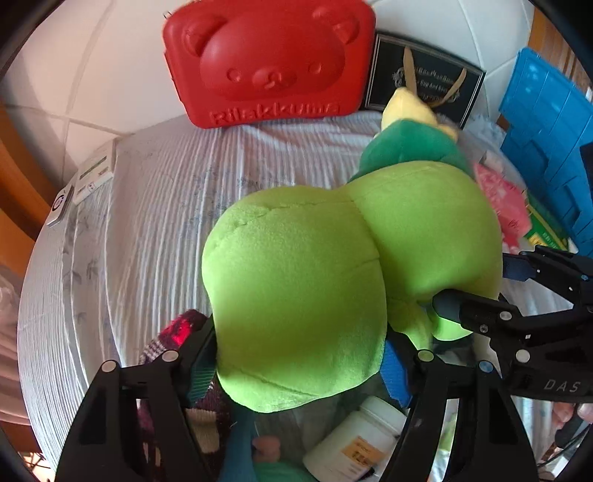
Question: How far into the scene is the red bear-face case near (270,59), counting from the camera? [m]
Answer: approximately 0.204 meters

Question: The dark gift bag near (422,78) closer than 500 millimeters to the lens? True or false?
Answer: true

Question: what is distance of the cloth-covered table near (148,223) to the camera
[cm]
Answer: approximately 23.9 centimeters

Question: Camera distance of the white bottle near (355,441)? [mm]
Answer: approximately 109 millimeters

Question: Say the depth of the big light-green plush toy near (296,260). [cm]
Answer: approximately 8.6 centimeters

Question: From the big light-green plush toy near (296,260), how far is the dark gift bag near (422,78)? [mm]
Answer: approximately 439 millimeters

